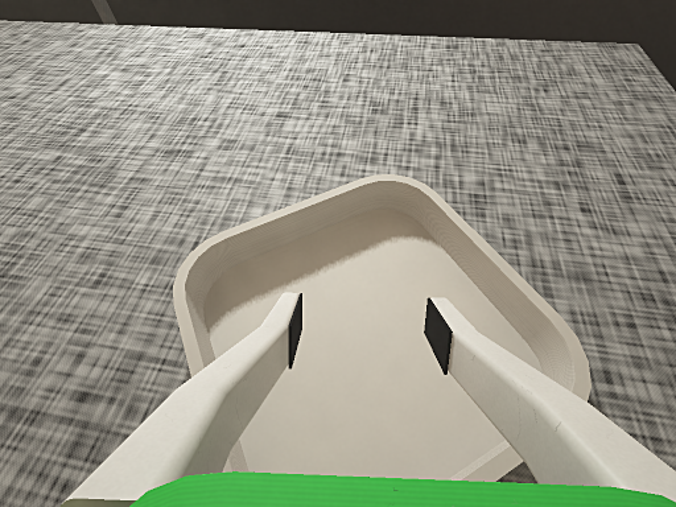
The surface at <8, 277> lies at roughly 26.1cm from the camera.
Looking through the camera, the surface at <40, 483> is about 18.0cm away.
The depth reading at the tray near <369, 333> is 22.1cm.
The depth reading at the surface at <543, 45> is 46.4cm.
